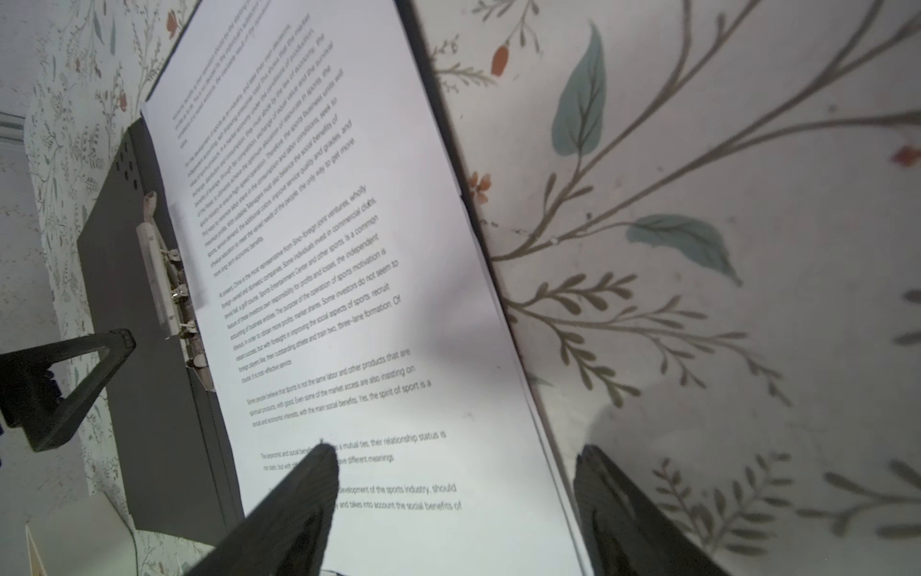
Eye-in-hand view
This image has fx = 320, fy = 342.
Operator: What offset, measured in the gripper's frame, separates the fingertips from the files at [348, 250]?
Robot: 4.6 centimeters left / 3.6 centimeters up / 6.9 centimeters forward
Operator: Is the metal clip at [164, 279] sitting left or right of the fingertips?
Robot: Left
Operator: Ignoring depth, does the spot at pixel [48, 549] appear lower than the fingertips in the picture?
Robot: Yes
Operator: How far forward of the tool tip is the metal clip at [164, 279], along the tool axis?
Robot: 11.8 centimeters
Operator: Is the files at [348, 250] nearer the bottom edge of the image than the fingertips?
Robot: No
